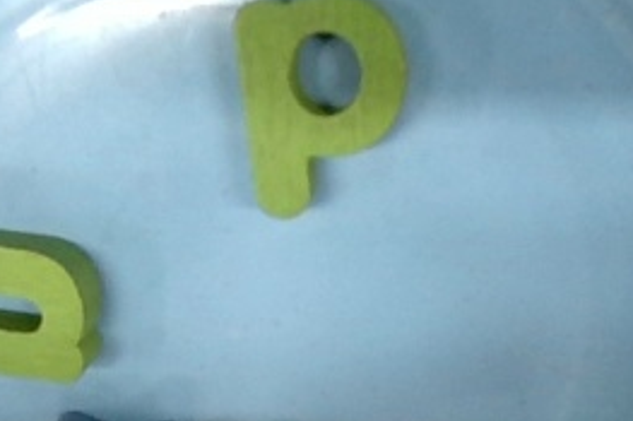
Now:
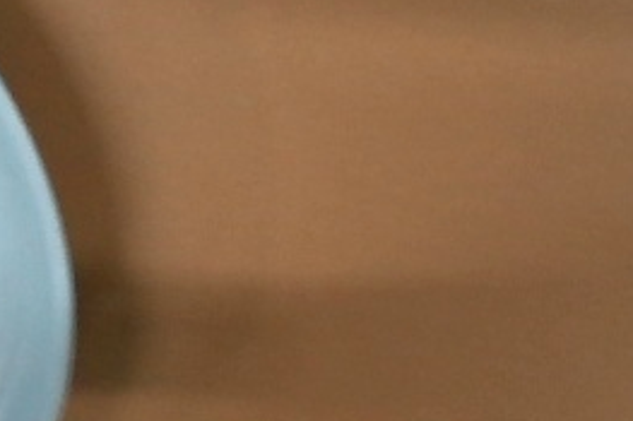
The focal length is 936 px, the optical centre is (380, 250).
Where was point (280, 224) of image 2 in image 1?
out of view
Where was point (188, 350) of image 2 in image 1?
out of view
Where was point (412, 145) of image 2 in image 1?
out of view
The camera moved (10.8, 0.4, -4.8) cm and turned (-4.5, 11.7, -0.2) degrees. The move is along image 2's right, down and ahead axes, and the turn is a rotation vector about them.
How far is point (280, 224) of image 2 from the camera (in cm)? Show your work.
Same point in image 1: out of view, so can't triangulate
Depth ≈ 22.2 cm
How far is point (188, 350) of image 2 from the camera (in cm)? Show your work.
Same point in image 1: out of view, so can't triangulate
Depth ≈ 23.3 cm
